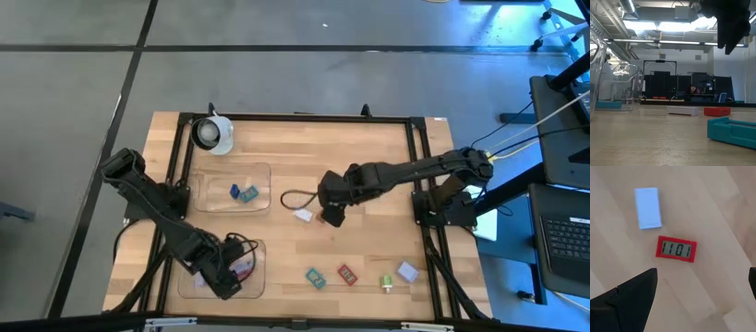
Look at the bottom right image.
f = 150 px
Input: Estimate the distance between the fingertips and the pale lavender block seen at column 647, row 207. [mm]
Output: 169 millimeters
